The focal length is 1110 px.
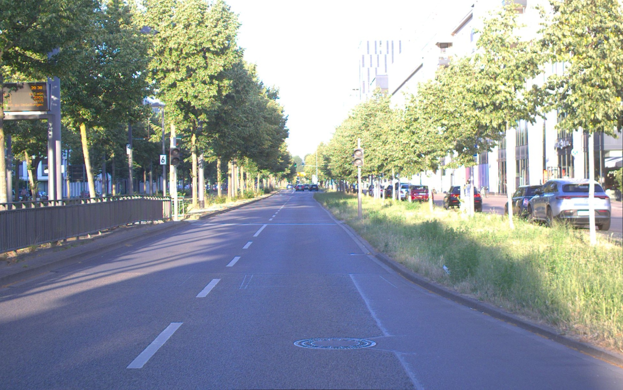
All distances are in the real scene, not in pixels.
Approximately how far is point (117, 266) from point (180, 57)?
29533mm

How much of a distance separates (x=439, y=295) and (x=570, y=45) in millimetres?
8799

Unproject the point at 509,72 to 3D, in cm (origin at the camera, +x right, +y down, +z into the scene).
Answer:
(562, -328, 3116)

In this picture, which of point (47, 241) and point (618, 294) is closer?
point (618, 294)

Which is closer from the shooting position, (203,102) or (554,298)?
(554,298)

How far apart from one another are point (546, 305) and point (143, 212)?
23.3 metres

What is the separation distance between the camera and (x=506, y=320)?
12.6m

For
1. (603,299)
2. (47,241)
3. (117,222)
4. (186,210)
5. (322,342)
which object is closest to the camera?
(322,342)

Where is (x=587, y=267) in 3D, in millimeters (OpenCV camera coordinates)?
(4296, 1170, 17189)

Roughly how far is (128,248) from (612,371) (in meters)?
18.7

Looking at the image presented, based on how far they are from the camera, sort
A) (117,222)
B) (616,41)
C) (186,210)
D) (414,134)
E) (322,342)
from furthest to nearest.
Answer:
1. (414,134)
2. (186,210)
3. (117,222)
4. (616,41)
5. (322,342)

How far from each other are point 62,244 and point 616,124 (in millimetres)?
11448

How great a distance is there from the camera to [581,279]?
1484 centimetres

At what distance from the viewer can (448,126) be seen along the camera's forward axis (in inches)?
1634

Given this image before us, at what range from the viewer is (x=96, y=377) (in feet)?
28.5

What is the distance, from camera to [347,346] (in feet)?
34.1

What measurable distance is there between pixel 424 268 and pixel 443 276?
1.65m

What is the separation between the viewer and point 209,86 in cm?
4914

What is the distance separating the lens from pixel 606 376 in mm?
8857

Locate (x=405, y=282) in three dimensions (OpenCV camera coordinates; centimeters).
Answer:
(151, 144, 1761)

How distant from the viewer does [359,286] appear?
17.1 meters

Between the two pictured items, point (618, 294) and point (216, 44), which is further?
point (216, 44)

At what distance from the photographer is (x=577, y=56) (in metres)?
22.8
